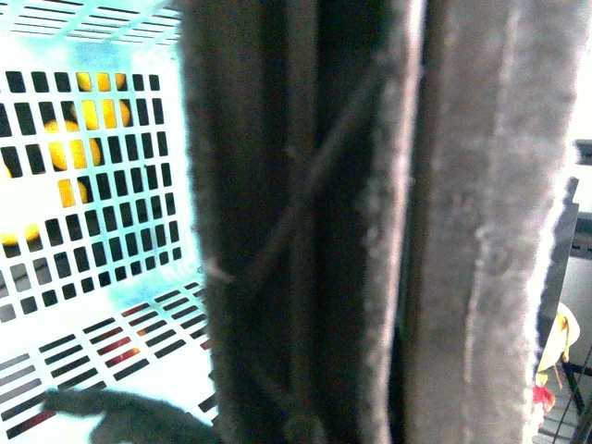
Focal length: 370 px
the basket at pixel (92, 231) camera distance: 0.30 m.
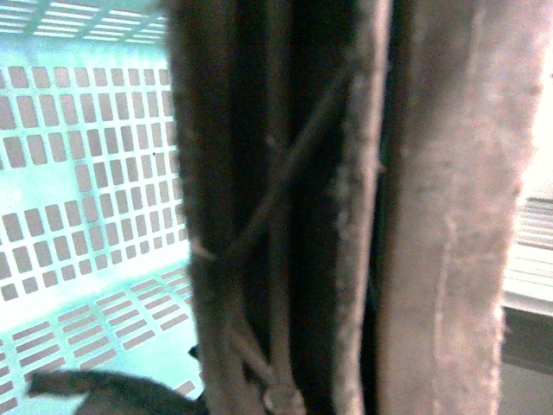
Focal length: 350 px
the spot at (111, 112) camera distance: 0.27 m.
